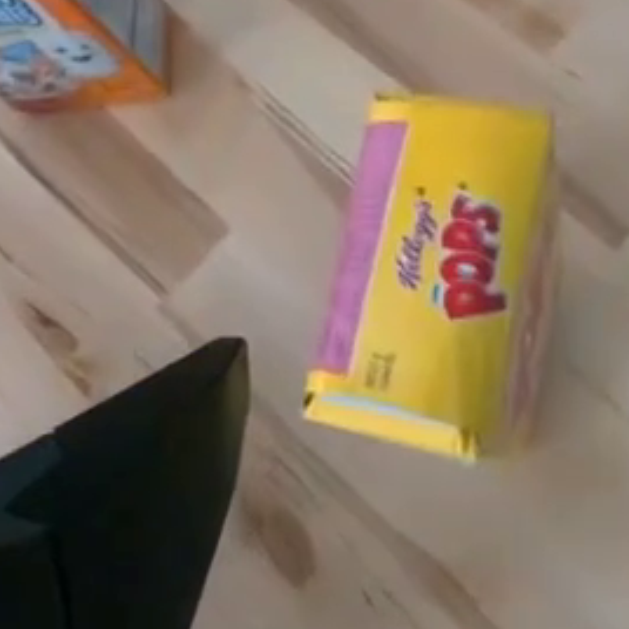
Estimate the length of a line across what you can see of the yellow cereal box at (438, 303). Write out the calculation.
Physical span ~ 7.3 cm
Edges: (405, 443), (486, 101)
Span in the image = sqrt((486 - 405)**2 + (443 - 101)**2) = 351 px
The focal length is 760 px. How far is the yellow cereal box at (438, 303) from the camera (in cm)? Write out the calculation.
Depth = focal length * physical span / span in the image = 760 * 7.3 / 351 = 15.8 cm
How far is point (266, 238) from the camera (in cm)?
30.3
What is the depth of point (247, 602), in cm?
26.6
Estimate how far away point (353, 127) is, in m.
0.308
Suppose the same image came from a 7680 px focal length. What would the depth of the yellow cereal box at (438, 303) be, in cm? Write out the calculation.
Depth = focal length * physical span / span in the image = 7680 * 7.3 / 351 = 159.7 cm
